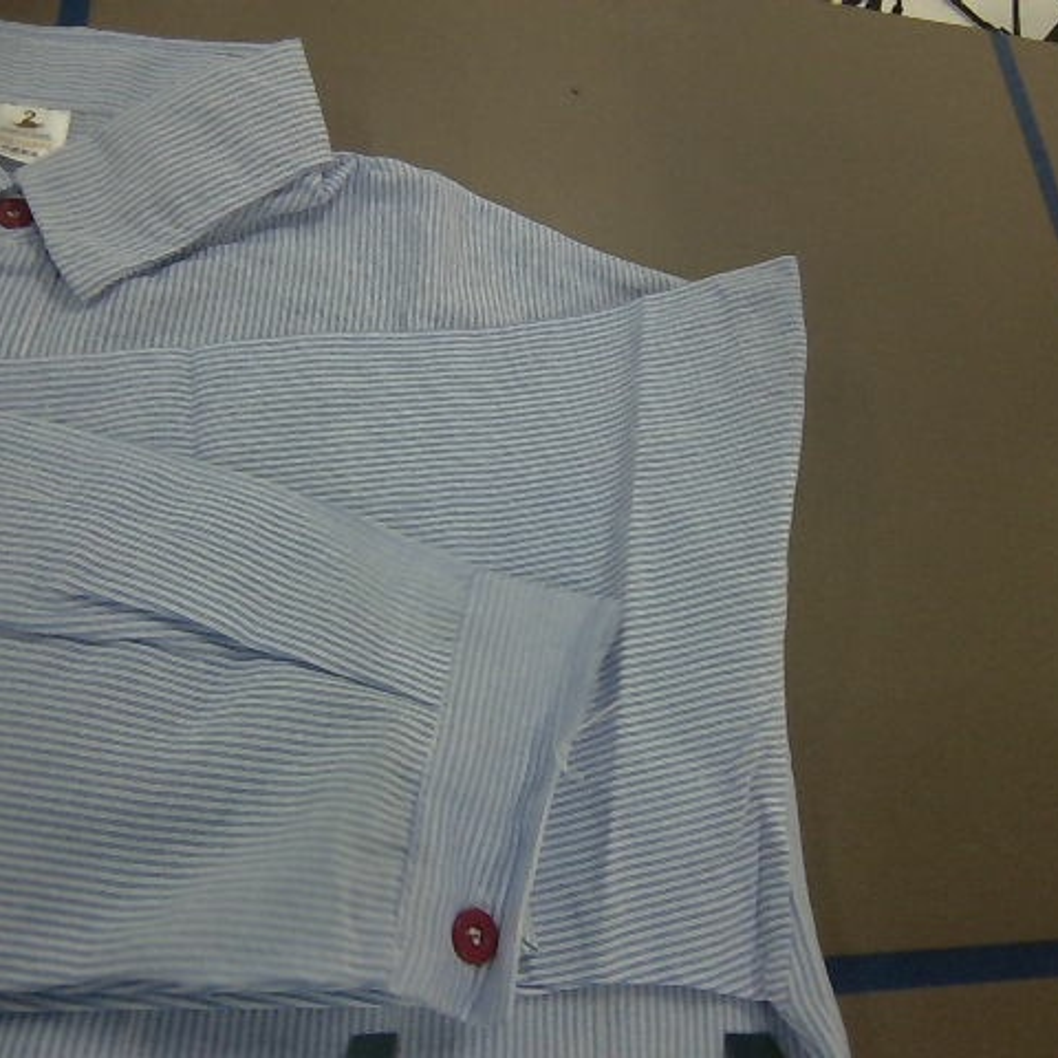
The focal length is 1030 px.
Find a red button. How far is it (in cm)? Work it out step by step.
Location: (474, 935)
Opposite edges: (474, 907), (474, 966)
Apparent span = 966 - 907 = 59 px
True span ≈ 1.3 cm
Distance = focal length × true span / apparent span = 1030 × 1.3 / 59 = 22.7 cm
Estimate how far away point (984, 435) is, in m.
0.375
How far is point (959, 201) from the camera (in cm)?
42.7
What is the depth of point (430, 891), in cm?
24.5
